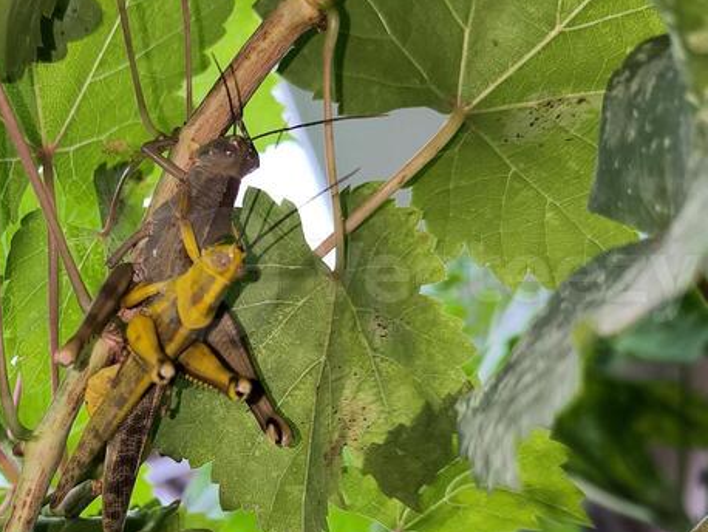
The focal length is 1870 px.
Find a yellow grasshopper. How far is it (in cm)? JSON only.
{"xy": [156, 342], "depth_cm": 29.2}
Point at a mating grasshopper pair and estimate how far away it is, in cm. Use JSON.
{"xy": [169, 327], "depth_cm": 29.1}
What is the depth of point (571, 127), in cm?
31.8
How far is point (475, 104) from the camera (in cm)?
32.1
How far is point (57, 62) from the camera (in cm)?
33.2
